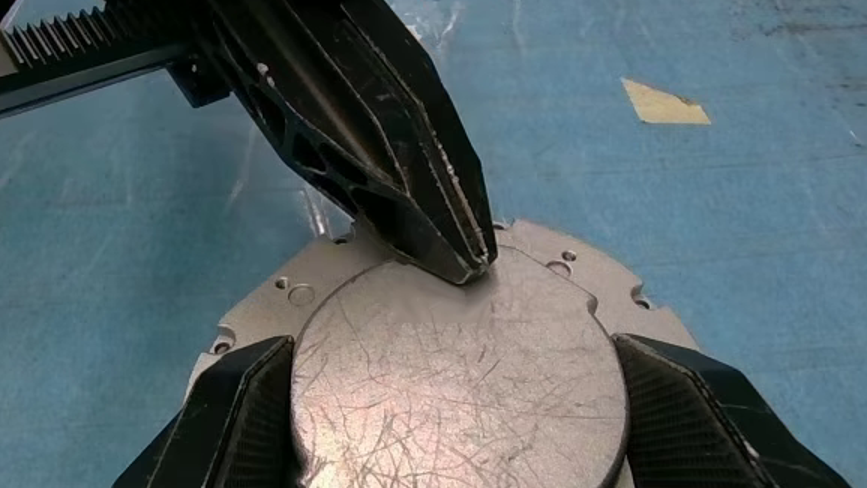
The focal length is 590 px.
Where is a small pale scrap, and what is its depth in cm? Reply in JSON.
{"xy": [657, 107], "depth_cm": 20.2}
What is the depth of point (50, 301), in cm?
15.8
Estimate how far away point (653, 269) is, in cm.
15.7
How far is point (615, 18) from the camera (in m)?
0.239
